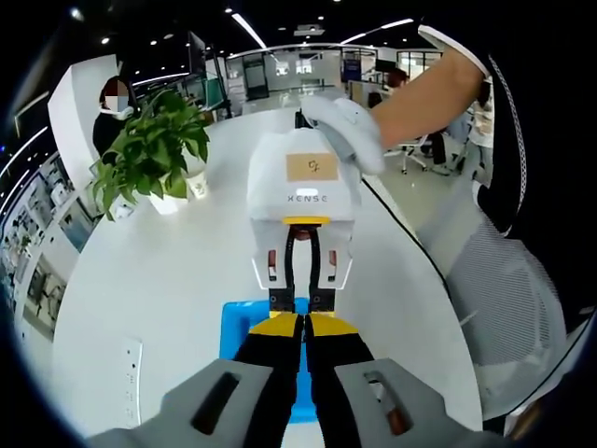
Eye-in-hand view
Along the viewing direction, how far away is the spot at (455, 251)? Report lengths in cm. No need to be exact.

29

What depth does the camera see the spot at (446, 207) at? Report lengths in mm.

308

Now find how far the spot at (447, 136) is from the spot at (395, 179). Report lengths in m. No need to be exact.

2.54

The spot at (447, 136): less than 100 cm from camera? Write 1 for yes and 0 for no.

0

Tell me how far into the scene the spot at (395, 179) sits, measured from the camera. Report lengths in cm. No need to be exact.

180

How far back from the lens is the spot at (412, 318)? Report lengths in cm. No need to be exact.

25

